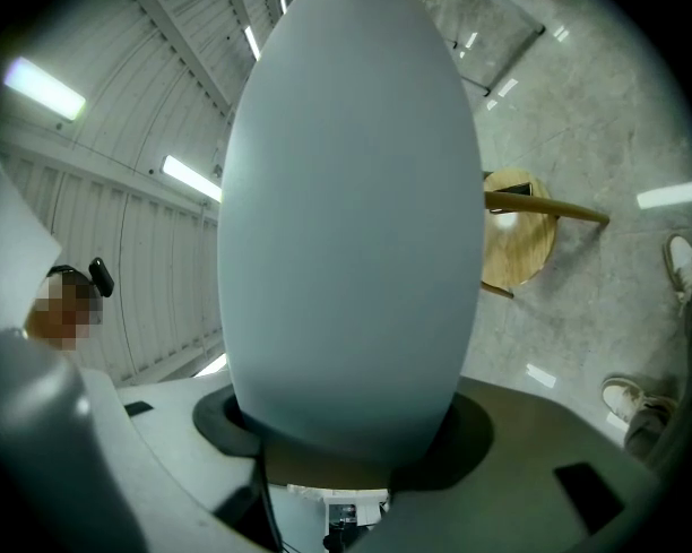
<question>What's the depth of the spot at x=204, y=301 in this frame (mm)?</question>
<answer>2276</answer>
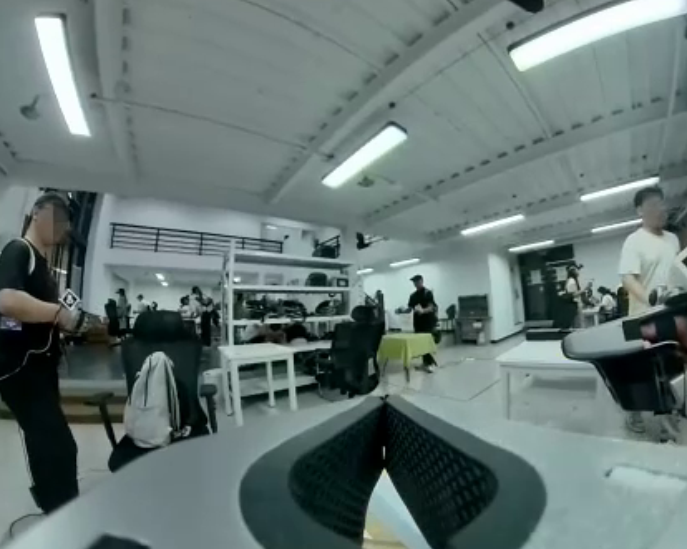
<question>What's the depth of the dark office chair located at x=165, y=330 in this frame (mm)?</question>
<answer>1437</answer>
